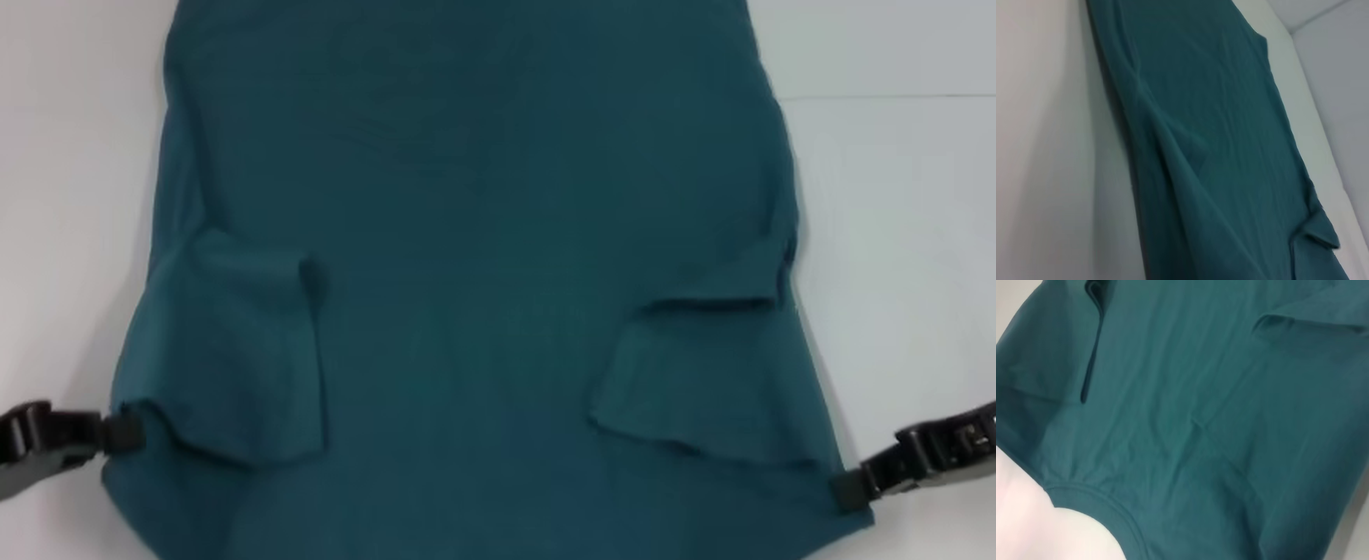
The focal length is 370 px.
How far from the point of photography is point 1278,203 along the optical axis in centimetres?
49.2

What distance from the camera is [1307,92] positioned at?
107.8 centimetres

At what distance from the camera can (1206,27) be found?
54.6cm

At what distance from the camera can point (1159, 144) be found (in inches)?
11.65

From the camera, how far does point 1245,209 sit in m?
0.405

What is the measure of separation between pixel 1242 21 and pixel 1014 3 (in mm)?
561

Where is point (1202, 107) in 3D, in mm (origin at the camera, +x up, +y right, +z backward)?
(38, 22, -420)

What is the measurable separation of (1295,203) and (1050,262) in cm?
43.2

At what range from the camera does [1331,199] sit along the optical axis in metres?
0.781

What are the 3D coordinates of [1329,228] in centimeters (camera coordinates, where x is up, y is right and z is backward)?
(-13.5, 22.3, -56.5)

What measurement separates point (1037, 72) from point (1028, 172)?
6.9 cm

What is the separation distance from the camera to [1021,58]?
22.6cm

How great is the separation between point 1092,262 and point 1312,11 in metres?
1.172

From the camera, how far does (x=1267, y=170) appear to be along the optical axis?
0.513 m

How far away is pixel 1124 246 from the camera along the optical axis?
233mm

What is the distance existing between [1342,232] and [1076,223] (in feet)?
2.173

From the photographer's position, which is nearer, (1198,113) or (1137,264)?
(1137,264)

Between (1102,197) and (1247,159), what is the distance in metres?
0.269

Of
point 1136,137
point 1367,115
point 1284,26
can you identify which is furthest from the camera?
point 1284,26

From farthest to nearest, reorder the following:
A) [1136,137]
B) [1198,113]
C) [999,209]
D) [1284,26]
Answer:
[1284,26] → [1198,113] → [1136,137] → [999,209]

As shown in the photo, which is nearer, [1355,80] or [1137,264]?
[1137,264]

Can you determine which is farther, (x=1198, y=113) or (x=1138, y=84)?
(x=1198, y=113)

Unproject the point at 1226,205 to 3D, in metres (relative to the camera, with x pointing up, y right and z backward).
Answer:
(-0.066, 0.044, -0.368)
